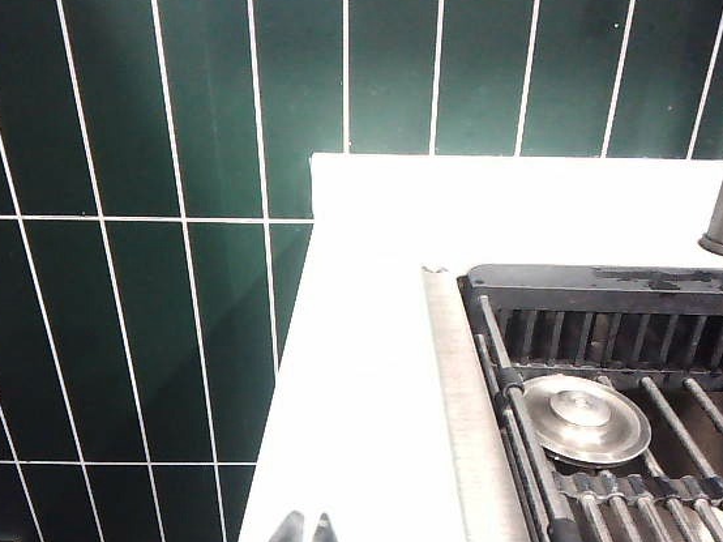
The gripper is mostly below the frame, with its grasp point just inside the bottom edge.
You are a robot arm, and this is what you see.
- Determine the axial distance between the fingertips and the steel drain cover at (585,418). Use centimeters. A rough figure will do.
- 23 cm
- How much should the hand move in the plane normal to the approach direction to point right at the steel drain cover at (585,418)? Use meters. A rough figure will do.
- 0.14 m right / 0.17 m down
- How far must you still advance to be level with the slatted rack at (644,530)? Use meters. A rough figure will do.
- 0.16 m
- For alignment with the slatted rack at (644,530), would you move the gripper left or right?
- right
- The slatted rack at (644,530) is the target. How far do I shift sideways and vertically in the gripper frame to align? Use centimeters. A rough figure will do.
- 16 cm right / 20 cm down
